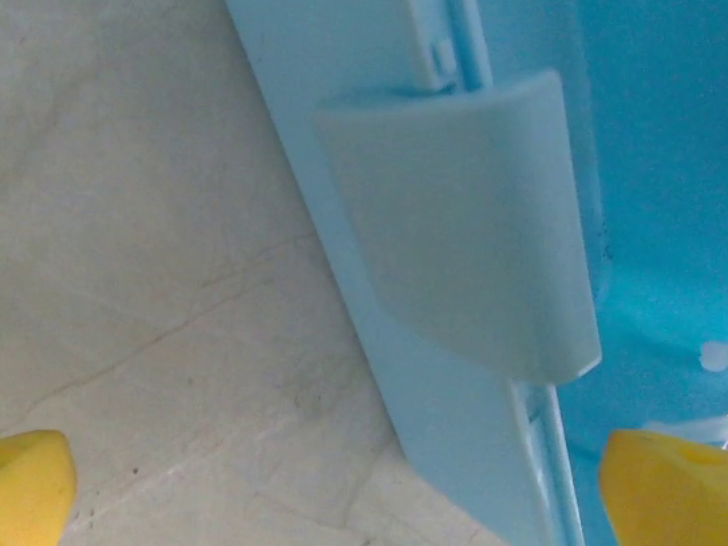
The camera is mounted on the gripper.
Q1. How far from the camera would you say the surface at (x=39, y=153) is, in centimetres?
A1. 10.3

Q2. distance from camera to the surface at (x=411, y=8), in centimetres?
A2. 6.8

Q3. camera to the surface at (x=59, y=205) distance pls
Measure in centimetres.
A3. 10.7

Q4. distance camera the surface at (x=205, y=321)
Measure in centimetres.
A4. 13.4

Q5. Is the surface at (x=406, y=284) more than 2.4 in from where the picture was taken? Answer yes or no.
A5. yes

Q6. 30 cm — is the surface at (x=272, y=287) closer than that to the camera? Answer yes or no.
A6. yes

